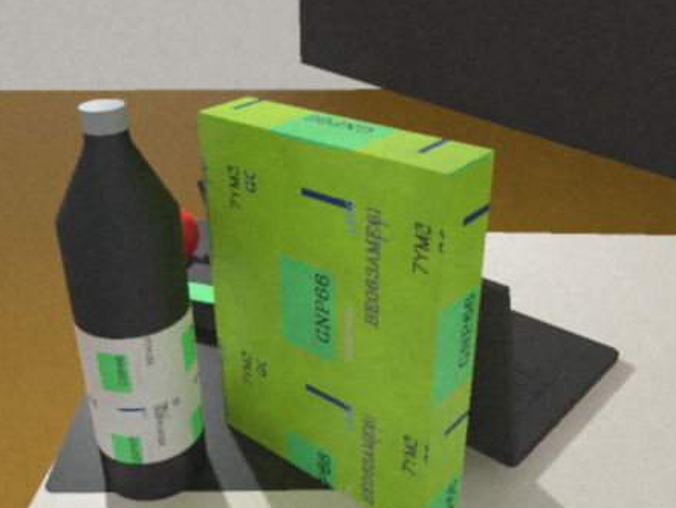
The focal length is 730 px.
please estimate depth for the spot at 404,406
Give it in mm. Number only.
505

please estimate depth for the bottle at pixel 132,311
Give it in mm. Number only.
500

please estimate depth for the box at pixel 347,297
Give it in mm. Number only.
502

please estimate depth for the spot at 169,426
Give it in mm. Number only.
554

